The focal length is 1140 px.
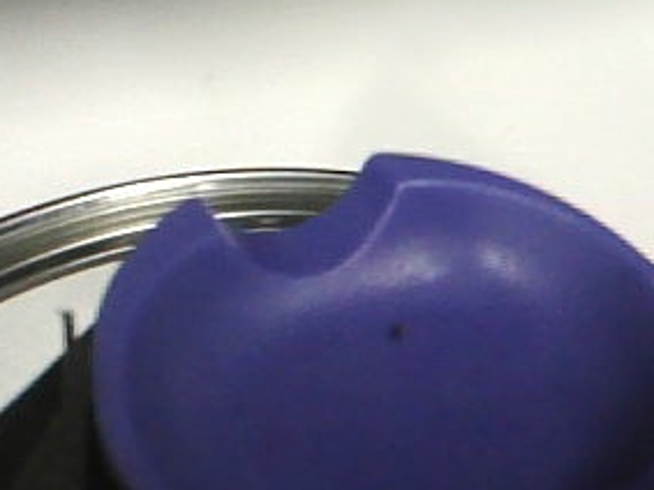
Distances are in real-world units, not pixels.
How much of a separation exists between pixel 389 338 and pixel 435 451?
1.3 centimetres

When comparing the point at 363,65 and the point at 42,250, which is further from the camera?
the point at 363,65

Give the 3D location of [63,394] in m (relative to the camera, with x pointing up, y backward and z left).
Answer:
(-0.012, -0.098, 0.021)

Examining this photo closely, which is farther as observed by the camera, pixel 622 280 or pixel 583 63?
pixel 583 63

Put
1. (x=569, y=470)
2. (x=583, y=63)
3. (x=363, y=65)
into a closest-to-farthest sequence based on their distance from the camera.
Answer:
(x=569, y=470), (x=363, y=65), (x=583, y=63)

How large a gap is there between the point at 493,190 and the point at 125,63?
23.1 cm

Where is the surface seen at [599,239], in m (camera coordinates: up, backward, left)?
(0.000, -0.125, -0.030)

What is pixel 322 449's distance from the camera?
11.0cm

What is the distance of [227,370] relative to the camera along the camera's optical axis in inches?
4.45

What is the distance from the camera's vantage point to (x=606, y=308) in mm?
120

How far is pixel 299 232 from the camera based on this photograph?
129 mm

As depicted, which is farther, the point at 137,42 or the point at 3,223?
the point at 137,42

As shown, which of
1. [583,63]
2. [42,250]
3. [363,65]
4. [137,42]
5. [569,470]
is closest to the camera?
[569,470]

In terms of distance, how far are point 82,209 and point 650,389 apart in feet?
0.340

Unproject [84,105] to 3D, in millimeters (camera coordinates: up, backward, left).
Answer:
(42, -344, 72)

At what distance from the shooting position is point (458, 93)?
1.253 ft

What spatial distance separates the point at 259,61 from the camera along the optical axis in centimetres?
35.4

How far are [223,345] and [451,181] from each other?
0.108 feet

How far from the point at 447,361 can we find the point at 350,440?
14 millimetres

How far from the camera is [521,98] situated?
1.281ft

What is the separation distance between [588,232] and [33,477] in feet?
0.214

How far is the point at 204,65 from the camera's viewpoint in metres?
0.350

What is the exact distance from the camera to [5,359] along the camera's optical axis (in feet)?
1.194
